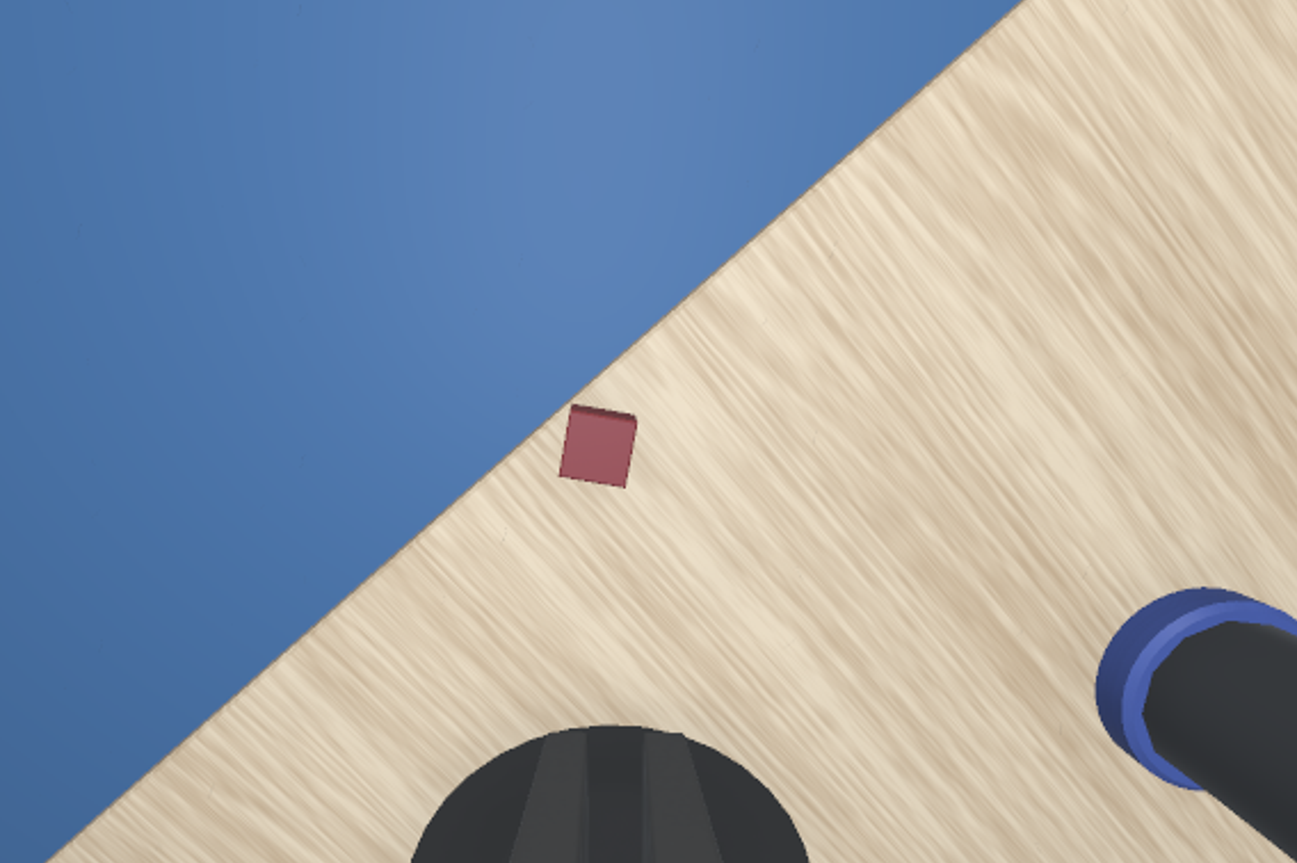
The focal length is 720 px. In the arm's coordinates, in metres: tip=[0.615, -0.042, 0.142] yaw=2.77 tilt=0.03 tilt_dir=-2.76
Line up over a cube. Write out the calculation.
Cube: at (599, 446)
Spot straight below the gripper: (602, 469)
Offset right in the picture ≈ -0.001 m
Offset up in the picture ≈ 0.009 m
Picture right, in the arm's axes = (cos(yaw), sin(yaw)) = (cos(2.77), sin(2.77)) = (-0.932, 0.363)
Picture up, in the arm's axes = (-sin(yaw), cos(yaw)) = (-0.363, -0.932)
Move = offset right * picture right + offset up * picture up = -0.001 * (-0.932, 0.363) + 0.009 * (-0.363, -0.932) = (-0.002, -0.009) m
Target = tip + move = (0.615, -0.042) + (-0.002, -0.009) = (0.613, -0.051) m
Distance to move = sqrt((-0.002)^2 + (-0.009)^2) = 0.009 m
Lined up already (within 0.02 m)? 0.009 < 0.02, so yes
